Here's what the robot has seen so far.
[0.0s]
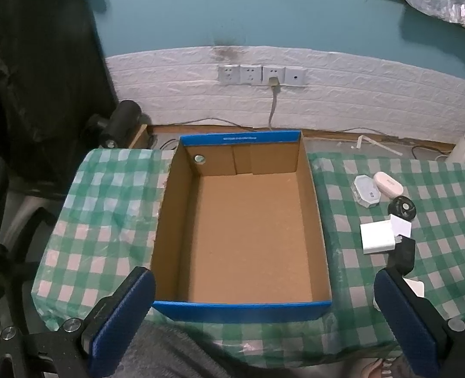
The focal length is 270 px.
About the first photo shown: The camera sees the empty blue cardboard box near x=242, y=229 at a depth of 47.3 centimeters.
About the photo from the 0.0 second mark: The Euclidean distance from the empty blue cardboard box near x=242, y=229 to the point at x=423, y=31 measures 94.4 centimeters.
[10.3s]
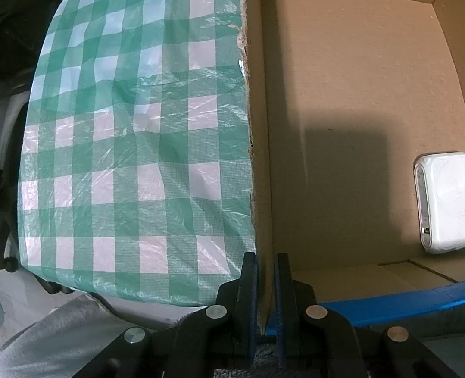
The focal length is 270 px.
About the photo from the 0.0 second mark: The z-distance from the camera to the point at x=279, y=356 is 32.9 centimeters.
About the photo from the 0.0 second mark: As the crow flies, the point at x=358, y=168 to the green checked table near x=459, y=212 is 28.6 centimeters.
